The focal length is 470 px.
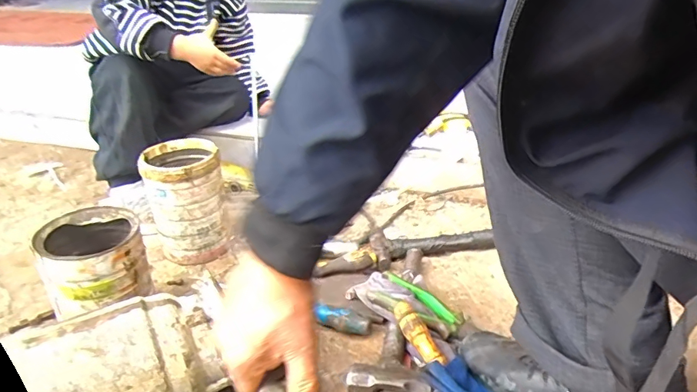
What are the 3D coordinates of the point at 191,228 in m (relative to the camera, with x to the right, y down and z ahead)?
(-0.269, 0.056, 0.810)

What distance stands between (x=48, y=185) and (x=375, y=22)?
45.07 inches

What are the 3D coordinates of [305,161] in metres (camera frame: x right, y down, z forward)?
(-0.030, -0.024, 0.326)

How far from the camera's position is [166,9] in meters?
1.049

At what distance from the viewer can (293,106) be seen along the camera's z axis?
0.333 m

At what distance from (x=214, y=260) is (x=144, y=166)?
20.6 cm

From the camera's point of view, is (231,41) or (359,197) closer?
(359,197)

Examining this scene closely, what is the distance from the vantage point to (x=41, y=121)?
1.301m

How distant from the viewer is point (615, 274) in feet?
1.455

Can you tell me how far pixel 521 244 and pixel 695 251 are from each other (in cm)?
28.2

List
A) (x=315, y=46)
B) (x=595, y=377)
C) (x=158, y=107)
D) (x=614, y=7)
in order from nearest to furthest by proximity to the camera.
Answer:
(x=614, y=7) → (x=315, y=46) → (x=595, y=377) → (x=158, y=107)

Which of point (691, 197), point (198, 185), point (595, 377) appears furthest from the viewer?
point (198, 185)

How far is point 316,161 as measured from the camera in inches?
12.84

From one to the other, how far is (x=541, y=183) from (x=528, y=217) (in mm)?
198

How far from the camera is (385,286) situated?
0.696 m

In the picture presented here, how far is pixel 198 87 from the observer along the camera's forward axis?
109.5cm

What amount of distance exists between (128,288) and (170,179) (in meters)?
0.193

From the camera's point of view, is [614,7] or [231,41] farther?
[231,41]

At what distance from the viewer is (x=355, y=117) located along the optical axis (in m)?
0.320

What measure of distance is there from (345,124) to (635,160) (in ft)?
0.566

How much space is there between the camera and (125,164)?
3.064ft

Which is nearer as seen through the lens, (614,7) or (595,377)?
(614,7)

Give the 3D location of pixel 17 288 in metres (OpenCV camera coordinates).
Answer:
(-0.566, 0.158, 0.805)
